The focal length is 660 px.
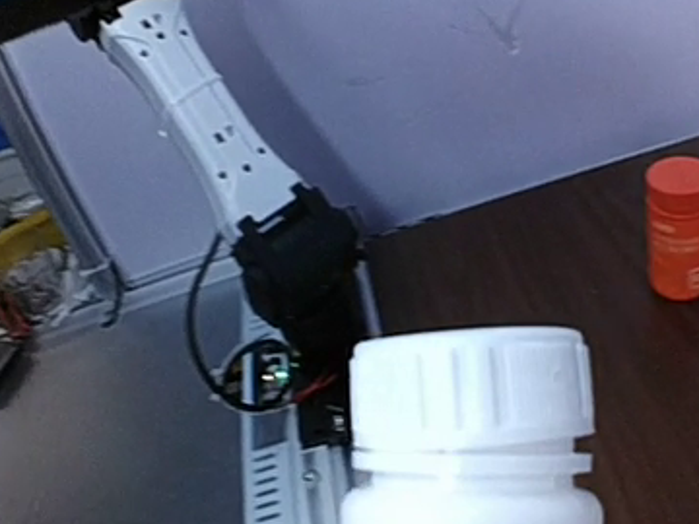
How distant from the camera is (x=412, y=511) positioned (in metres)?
0.06

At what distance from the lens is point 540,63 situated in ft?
2.15

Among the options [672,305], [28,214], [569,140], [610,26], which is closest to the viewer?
[672,305]

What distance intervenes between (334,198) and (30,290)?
41.2 centimetres

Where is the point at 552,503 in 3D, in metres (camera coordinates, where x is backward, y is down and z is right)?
(-0.063, 0.025, 0.020)

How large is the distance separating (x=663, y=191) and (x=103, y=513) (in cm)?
50.4

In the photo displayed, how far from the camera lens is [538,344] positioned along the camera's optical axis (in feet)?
0.22

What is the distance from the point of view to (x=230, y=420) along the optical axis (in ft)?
1.77

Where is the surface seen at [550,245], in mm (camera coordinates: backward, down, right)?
(-587, -15, 185)

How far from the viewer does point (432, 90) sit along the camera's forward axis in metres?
0.67

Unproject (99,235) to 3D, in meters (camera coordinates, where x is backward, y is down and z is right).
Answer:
(-0.716, -0.028, -0.285)

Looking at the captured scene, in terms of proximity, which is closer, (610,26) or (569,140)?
(610,26)

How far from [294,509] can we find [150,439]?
16.8cm

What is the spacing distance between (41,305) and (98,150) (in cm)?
23.0

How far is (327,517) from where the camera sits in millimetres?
433

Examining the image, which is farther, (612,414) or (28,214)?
(28,214)

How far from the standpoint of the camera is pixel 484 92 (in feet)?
2.20

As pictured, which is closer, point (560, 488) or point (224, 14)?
point (560, 488)

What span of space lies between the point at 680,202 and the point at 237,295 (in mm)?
435

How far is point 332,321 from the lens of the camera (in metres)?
0.51

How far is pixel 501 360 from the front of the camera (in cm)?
6.7

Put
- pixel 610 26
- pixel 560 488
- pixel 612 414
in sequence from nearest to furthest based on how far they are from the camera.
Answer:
pixel 560 488 < pixel 612 414 < pixel 610 26

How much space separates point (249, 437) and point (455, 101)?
0.40m
